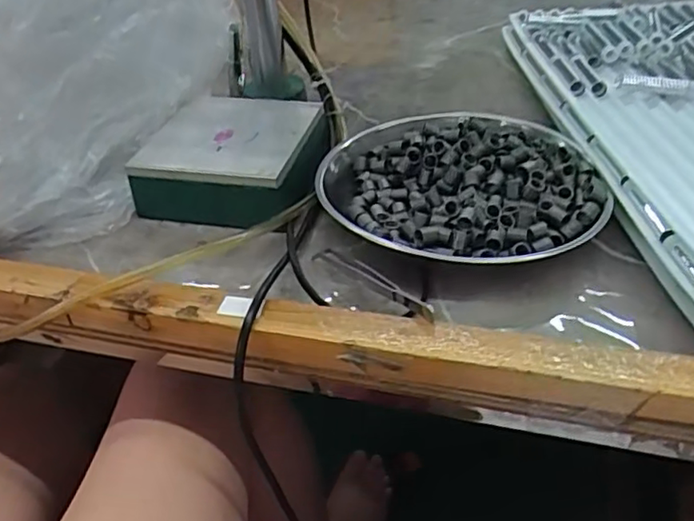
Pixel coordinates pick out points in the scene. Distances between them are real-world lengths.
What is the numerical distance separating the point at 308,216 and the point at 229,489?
0.203 metres

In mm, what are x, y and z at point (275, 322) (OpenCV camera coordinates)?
(-42, 36, 370)

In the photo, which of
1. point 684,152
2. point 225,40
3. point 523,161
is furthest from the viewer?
point 225,40

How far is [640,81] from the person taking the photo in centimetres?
53.3

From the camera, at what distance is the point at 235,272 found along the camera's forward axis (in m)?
0.451

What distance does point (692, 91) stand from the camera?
516 millimetres

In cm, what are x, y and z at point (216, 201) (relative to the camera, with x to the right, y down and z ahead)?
(-9.8, -4.4, 47.5)

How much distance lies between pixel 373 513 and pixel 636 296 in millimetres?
668

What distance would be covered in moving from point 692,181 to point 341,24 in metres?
0.464

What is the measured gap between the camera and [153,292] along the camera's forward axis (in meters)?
0.400

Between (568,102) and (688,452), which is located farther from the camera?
(568,102)

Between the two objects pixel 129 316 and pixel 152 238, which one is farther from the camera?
pixel 152 238

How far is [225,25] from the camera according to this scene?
60.2 cm

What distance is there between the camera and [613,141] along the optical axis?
20.15 inches

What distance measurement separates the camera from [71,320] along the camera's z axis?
40.9cm

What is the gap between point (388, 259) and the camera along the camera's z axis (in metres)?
0.403

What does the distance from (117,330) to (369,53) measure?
1.504ft

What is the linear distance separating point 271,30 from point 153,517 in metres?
0.471

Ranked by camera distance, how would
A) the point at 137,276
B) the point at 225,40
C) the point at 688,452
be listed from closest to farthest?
the point at 688,452 < the point at 137,276 < the point at 225,40

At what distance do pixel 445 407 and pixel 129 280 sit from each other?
0.213 m

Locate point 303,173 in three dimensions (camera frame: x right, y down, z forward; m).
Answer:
(-0.036, -0.072, 0.518)

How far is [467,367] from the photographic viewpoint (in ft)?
1.101
